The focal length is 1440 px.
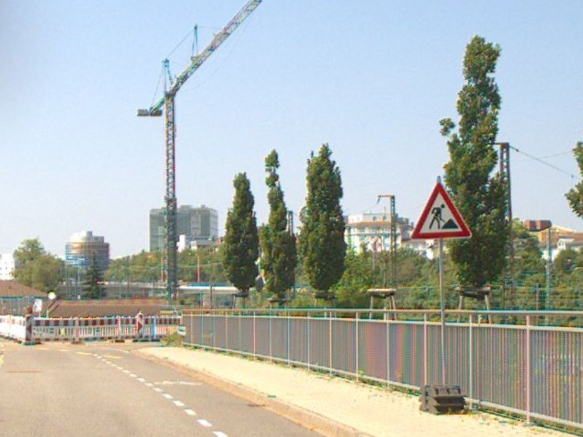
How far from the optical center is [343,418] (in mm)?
18693

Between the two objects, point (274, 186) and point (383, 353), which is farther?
point (274, 186)

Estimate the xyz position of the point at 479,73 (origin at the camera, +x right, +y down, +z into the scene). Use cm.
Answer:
(333, -243, 2598)

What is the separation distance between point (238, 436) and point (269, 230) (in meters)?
29.4

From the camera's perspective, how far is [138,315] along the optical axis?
207 feet

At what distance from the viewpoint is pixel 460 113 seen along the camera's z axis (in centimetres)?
2616

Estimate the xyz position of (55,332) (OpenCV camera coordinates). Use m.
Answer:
(-10.07, 4.65, 61.13)

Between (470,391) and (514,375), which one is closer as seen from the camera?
(514,375)

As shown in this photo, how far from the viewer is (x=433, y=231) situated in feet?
63.5

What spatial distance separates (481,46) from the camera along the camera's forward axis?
26.1 metres

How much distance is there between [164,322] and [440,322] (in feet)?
145

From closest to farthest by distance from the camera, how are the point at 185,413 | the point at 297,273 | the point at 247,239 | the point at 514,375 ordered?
the point at 514,375, the point at 185,413, the point at 297,273, the point at 247,239

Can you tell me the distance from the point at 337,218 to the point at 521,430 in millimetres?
24033

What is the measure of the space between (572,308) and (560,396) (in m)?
1.07

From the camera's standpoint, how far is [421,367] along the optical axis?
22.8 meters

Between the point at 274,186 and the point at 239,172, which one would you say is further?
the point at 239,172

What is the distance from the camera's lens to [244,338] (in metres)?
41.2

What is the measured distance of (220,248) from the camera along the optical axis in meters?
53.5

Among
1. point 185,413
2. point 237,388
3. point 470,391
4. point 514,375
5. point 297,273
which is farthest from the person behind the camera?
point 297,273

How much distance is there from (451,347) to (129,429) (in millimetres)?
5240

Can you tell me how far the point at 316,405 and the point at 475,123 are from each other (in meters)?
7.10

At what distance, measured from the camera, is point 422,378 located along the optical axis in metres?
22.7

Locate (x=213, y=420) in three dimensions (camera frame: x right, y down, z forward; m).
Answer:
(-1.09, 2.67, 19.93)
